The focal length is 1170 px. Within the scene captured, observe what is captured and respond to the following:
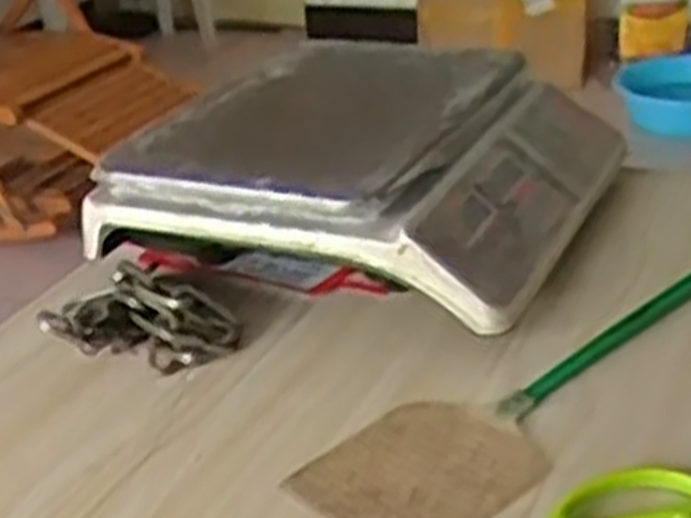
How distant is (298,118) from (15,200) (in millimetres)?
1676

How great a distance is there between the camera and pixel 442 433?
67.9 cm

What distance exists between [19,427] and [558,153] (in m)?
0.45

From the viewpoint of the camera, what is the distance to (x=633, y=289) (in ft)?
2.70

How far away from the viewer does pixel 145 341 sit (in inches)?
30.68

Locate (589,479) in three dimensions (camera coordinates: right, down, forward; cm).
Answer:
(12.8, 11.6, 61.2)

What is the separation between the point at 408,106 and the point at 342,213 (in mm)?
199

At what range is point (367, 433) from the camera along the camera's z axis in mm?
698

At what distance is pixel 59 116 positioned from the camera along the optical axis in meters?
2.60

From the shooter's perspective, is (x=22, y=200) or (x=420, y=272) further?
(x=22, y=200)

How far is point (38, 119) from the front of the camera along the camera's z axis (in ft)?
8.41

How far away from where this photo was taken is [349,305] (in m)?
0.83

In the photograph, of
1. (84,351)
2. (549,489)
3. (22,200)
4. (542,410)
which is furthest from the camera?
(22,200)

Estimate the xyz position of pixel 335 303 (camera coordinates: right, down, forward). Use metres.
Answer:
(-0.007, 0.032, 0.836)

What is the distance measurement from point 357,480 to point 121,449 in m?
0.14

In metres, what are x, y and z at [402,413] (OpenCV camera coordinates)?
(0.034, 0.092, 0.698)

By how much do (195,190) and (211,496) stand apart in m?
0.23

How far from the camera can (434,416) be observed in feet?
2.27

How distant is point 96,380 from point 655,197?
18.53 inches

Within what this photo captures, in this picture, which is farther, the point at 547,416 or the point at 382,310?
the point at 382,310

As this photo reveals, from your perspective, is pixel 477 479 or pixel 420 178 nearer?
pixel 477 479

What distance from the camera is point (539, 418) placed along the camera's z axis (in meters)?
0.68

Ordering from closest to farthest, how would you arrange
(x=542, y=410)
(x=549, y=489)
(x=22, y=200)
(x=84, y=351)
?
(x=549, y=489) → (x=542, y=410) → (x=84, y=351) → (x=22, y=200)
